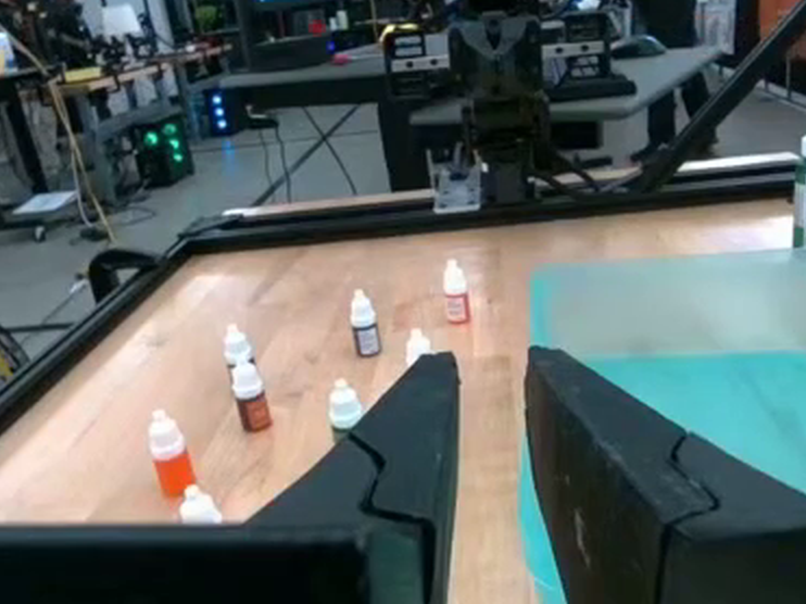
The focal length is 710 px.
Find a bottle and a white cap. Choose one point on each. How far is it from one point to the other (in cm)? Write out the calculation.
Bottle: at (164, 433), depth ≈ 38.4 cm
White cap: at (342, 389), depth ≈ 39.3 cm
Difference across the image ≈ 9.9 cm
Depth difference = 39.3 - 38.4 = 0.9 cm
Straight-line distance = sqrt(difference across the image^2 + depth difference^2) = sqrt(9.9^2 + 0.9^2) = 9.9 cm
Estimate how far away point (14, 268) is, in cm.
350.5
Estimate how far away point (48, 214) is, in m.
4.02
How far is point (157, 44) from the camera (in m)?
4.54
